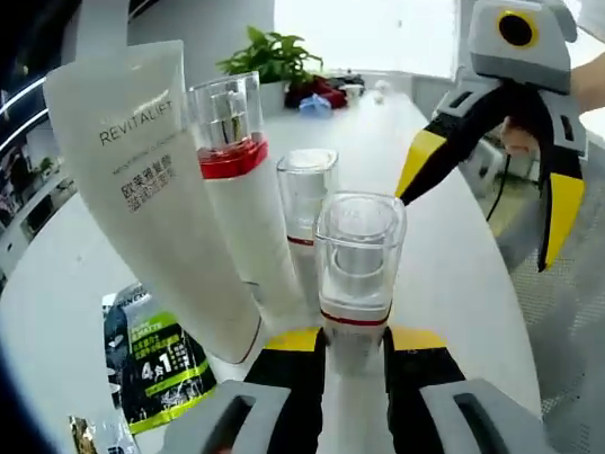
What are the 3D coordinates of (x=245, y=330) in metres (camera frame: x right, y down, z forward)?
(-0.034, 0.058, 0.124)

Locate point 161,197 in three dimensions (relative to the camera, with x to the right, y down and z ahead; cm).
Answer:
(-4.8, -1.0, 7.0)

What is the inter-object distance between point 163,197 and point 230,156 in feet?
0.153

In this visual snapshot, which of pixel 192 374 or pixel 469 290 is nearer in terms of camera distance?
pixel 192 374

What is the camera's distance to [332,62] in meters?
1.780

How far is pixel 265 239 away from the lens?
13.7 centimetres

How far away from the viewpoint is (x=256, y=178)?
0.386ft

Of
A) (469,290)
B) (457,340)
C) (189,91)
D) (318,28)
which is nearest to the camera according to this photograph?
(189,91)

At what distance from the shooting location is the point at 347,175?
14.22 inches

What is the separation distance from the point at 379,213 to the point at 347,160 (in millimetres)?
361

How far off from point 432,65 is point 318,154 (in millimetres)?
2251

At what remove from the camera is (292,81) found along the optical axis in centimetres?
80.8

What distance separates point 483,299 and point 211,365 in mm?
232

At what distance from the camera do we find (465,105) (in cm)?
11.5

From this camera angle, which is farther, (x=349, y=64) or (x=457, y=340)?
(x=349, y=64)

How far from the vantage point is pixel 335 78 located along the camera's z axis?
4.084ft

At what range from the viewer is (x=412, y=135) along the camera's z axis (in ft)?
1.697

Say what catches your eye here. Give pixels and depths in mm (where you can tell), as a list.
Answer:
- white table [447, 252]: 208 mm
- small foil packet [81, 444]
- big white tube marked REVITALIFT [149, 174]: 64 mm
- plant [273, 55]: 735 mm
- small bottle [357, 247]: 67 mm
- red collar [234, 161]: 109 mm
